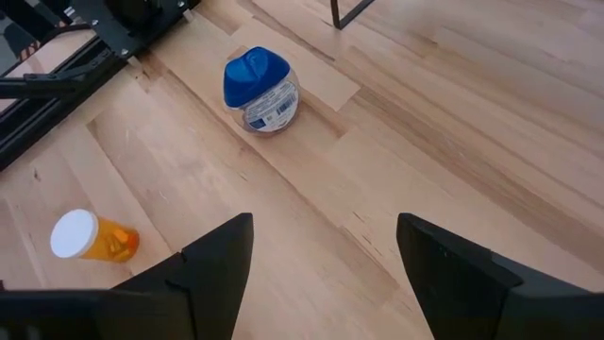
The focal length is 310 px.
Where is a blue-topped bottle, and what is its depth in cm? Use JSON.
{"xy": [260, 79], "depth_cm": 27.4}
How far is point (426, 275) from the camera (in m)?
0.087
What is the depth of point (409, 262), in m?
0.097
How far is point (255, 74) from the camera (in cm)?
27.2
